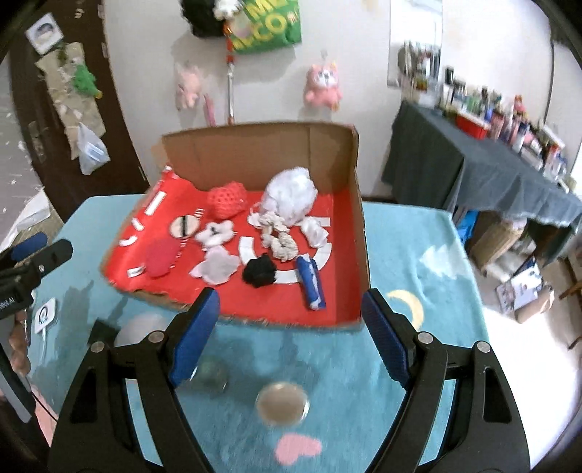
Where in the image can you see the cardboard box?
[358,233]

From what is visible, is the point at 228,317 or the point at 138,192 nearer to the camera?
the point at 228,317

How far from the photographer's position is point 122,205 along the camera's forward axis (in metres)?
0.45

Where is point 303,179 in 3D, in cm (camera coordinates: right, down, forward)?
(2.1, -7.9, 33.0)

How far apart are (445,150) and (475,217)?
0.61 m

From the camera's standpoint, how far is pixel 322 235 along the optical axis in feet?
1.04

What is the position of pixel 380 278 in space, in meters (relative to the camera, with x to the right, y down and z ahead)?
(0.126, 0.064, 0.288)

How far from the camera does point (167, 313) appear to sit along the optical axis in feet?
0.86

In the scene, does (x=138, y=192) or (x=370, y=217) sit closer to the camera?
(x=370, y=217)

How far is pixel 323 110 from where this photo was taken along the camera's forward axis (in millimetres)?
1080

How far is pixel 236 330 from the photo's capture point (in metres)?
0.25

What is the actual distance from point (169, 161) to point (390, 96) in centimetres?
111.7

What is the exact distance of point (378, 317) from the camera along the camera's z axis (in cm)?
8.7

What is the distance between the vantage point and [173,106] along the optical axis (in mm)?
1131

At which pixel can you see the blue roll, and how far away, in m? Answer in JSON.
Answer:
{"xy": [310, 286], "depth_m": 0.264}

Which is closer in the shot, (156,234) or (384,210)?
(156,234)

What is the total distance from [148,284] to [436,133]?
36.73 inches

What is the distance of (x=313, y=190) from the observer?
1.096 ft

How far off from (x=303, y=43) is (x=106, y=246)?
1160 millimetres
